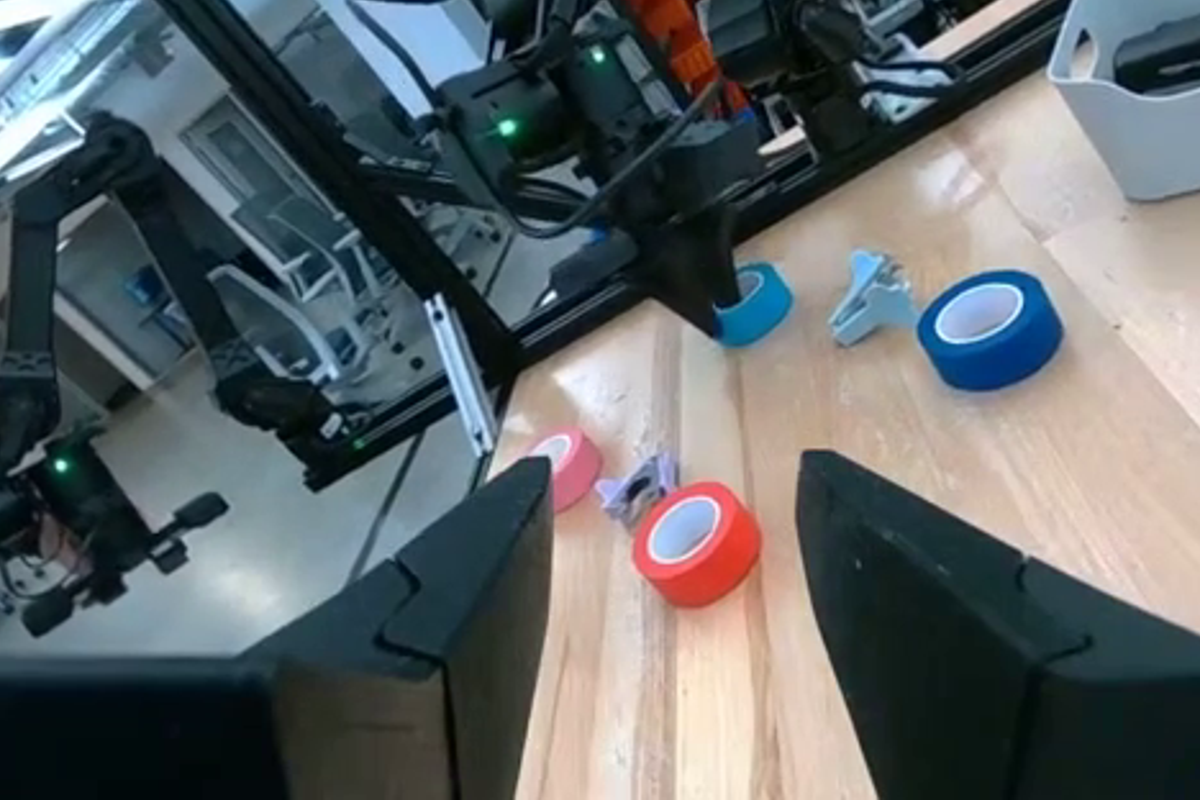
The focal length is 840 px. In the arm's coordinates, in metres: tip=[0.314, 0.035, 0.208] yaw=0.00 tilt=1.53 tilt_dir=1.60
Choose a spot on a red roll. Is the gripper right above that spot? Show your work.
Red roll: at (701, 532)
Where the gripper would land: below the picture
Offset right in the picture: about -0.082 m
Offset up in the picture: about 0.260 m
Picture right, in the arm's axes = (cos(yaw), sin(yaw)) = (cos(0.00), sin(0.00)) = (1.000, 0.000)
Picture up, in the arm's axes = (-sin(yaw), cos(yaw)) = (0.000, 1.000)
Move = offset right * picture right + offset up * picture up = -0.082 * (1.000, 0.000) + 0.260 * (0.000, 1.000) = (-0.082, 0.260) m
New position = tip + move = (0.314, 0.035) + (-0.082, 0.260) = (0.232, 0.295) m
Length of the move = sqrt((-0.082)^2 + 0.260^2) = 0.273 m
Lined up (within 0.02 m)? 0.273 >= 0.02, so no
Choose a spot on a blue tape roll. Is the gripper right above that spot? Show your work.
Blue tape roll: at (991, 326)
Where the gripper would land: below the picture
Offset right in the picture: about 0.091 m
Offset up in the picture: about 0.281 m
Picture right, in the arm's axes = (cos(yaw), sin(yaw)) = (cos(0.00), sin(0.00)) = (1.000, 0.000)
Picture up, in the arm's axes = (-sin(yaw), cos(yaw)) = (0.000, 1.000)
Move = offset right * picture right + offset up * picture up = 0.091 * (1.000, 0.000) + 0.281 * (0.000, 1.000) = (0.091, 0.281) m
New position = tip + move = (0.314, 0.035) + (0.091, 0.281) = (0.405, 0.316) m
Length of the move = sqrt(0.091^2 + 0.281^2) = 0.295 m
Lined up (within 0.02 m)? 0.295 >= 0.02, so no
